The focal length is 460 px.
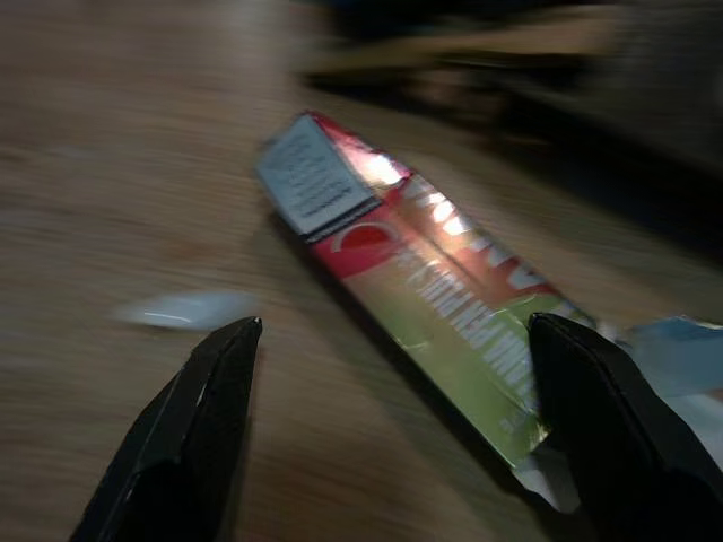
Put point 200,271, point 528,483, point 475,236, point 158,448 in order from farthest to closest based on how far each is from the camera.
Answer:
point 200,271 > point 475,236 > point 528,483 > point 158,448

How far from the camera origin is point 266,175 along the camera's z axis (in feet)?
0.49

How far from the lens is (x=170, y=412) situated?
72 millimetres

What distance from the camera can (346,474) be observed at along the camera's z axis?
0.364 feet

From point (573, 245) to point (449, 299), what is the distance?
0.07 m

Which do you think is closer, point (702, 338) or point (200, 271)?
point (702, 338)

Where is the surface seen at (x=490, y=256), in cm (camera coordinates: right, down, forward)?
(3.4, -0.2, 11.9)

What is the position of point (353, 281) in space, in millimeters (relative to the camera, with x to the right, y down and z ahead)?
(-2, 5, 125)

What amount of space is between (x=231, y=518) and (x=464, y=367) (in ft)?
0.21

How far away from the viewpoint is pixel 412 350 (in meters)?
0.11

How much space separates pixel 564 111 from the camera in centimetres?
16.7

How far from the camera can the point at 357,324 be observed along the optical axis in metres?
0.14

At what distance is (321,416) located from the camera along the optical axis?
122 mm

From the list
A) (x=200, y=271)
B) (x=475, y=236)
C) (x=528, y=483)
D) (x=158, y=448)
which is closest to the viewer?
(x=158, y=448)

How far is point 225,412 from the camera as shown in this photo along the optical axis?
8.2cm

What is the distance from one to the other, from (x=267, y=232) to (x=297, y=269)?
0.076ft

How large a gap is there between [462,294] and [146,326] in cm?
9.9

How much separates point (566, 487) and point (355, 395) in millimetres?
56

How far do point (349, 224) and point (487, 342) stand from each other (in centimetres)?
5.0

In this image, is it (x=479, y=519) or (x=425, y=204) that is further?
(x=425, y=204)

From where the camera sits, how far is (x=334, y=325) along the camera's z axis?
14.3cm

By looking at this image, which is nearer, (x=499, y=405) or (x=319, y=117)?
(x=499, y=405)

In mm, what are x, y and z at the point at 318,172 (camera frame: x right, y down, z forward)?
(-13, -28, 139)
